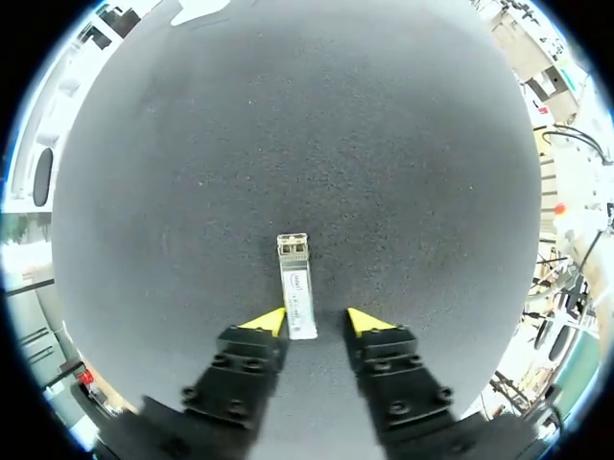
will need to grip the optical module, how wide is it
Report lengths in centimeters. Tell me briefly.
It measures about 1.3 centimetres.
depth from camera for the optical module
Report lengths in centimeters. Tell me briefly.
Looks like 9.1 centimetres.
